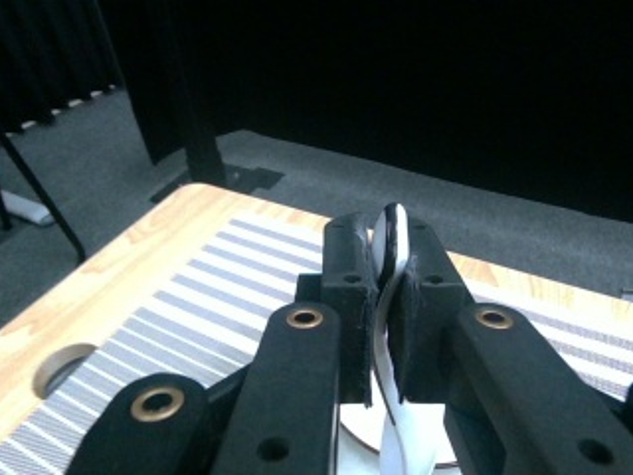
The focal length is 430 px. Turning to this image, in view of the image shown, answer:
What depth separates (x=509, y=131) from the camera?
123.9 cm

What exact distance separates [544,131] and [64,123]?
199.8cm

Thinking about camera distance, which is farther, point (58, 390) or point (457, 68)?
point (457, 68)

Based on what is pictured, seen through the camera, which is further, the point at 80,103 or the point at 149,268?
the point at 80,103

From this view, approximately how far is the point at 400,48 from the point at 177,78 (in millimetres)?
648

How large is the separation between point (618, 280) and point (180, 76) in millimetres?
1340

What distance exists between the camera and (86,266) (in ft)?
1.377

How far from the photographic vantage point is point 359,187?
1.494 meters

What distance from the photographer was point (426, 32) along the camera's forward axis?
3.870ft

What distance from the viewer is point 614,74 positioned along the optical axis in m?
1.031

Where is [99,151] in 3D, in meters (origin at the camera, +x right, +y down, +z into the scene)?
(-0.896, -0.357, 1.814)

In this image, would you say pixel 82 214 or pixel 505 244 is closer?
pixel 505 244

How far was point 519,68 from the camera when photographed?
112.6cm

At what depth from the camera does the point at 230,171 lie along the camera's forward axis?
159.4 cm

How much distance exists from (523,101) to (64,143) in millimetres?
1796

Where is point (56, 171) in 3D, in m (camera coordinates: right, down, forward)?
(-1.012, -0.258, 1.710)

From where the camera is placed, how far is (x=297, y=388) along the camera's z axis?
0.188 ft
